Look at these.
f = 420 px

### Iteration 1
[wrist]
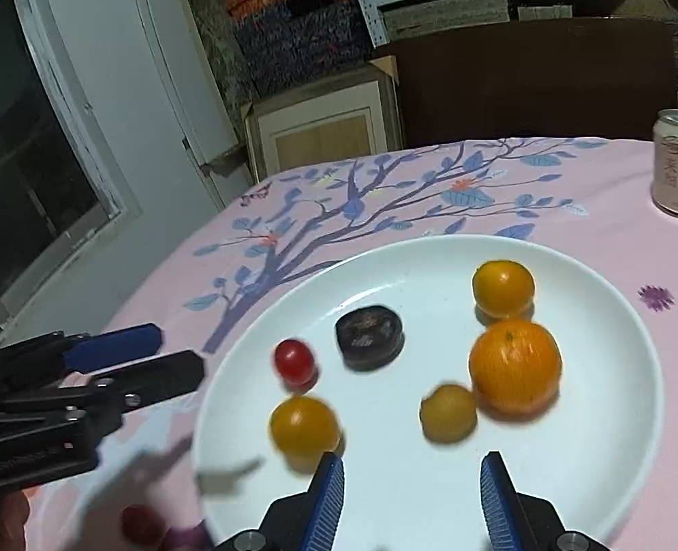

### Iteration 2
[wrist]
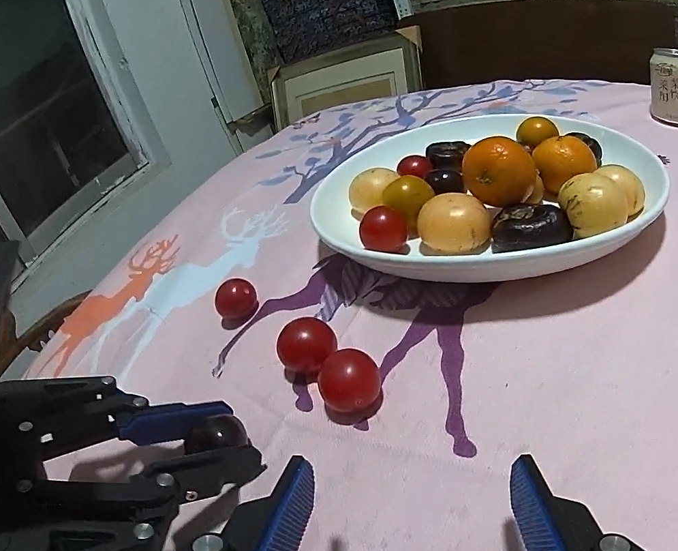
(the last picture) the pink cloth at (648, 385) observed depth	138 mm
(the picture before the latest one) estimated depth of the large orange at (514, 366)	176 mm
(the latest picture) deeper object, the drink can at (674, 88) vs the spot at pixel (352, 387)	the drink can at (674, 88)
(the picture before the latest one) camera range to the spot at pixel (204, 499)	183 mm
